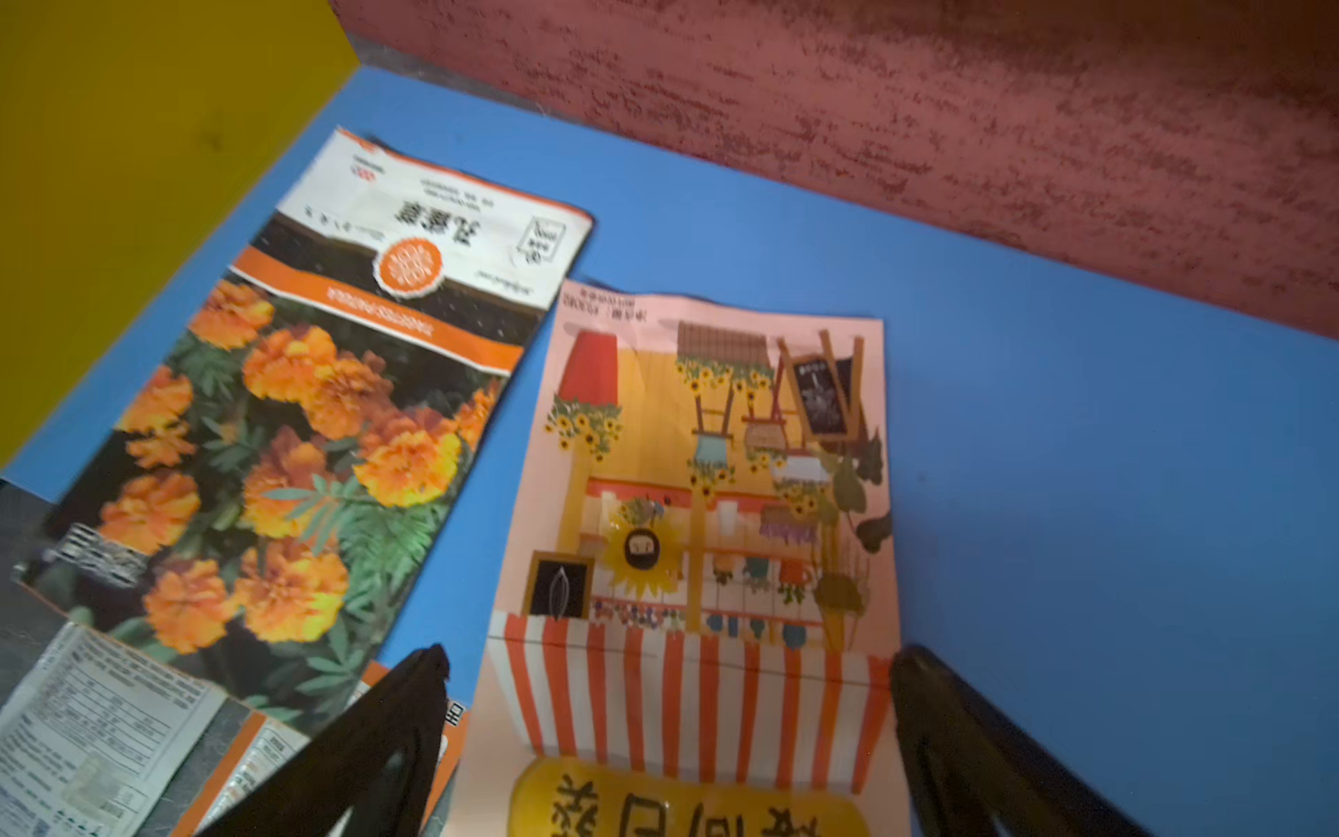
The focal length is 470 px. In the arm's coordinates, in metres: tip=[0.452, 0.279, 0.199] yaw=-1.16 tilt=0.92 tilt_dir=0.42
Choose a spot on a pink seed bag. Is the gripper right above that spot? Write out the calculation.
Pink seed bag: pixel (695, 472)
Spot straight below the gripper: (664, 672)
Gap right in the picture: about 0.009 m
Gap up in the picture: about 0.052 m
Picture right, in the arm's axes = (cos(yaw), sin(yaw)) = (cos(-1.16), sin(-1.16)) = (0.399, -0.917)
Picture up, in the arm's axes = (-sin(yaw), cos(yaw)) = (0.917, 0.399)
Move = gap right * picture right + gap up * picture up = 0.009 * (0.399, -0.917) + 0.052 * (0.917, 0.399) = (0.051, 0.012) m
Target = tip + move = (0.452, 0.279) + (0.051, 0.012) = (0.503, 0.291) m
Distance to move = sqrt(0.051^2 + 0.012^2) = 0.052 m
Lined up (within 0.02 m)? 0.052 >= 0.02, so no
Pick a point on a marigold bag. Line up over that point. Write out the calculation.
Marigold bag: pixel (326, 434)
Spot straight below the gripper: (664, 672)
Gap right in the picture: about -0.107 m
Gap up in the picture: about 0.062 m
Picture right, in the arm's axes = (cos(yaw), sin(yaw)) = (cos(-1.16), sin(-1.16)) = (0.399, -0.917)
Picture up, in the arm's axes = (-sin(yaw), cos(yaw)) = (0.917, 0.399)
Move = gap right * picture right + gap up * picture up = -0.107 * (0.399, -0.917) + 0.062 * (0.917, 0.399) = (0.014, 0.123) m
Target = tip + move = (0.452, 0.279) + (0.014, 0.123) = (0.466, 0.402) m
Distance to move = sqrt(0.014^2 + 0.123^2) = 0.124 m
Lined up before the move (within 0.02 m)? 0.124 >= 0.02, so no
